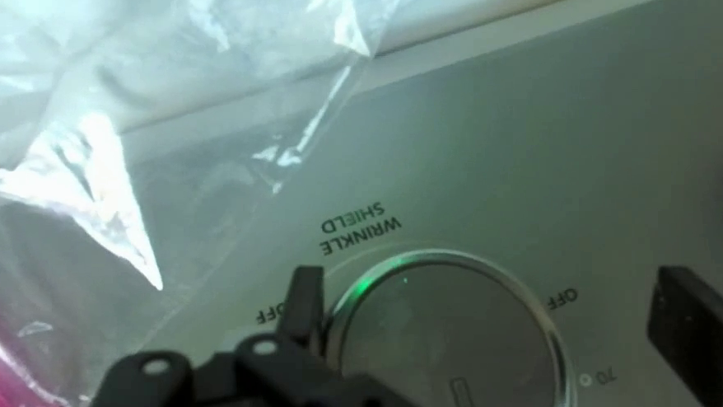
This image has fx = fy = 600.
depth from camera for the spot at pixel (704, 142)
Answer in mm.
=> I'd say 213 millimeters.
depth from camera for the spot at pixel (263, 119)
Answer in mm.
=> I'd say 184 millimeters.
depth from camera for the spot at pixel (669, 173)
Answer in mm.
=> I'd say 207 millimeters.
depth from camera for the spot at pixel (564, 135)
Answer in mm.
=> I'd say 212 millimeters.
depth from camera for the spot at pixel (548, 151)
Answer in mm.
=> I'd say 209 millimeters.
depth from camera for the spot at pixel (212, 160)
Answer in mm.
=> I'd say 177 millimeters.
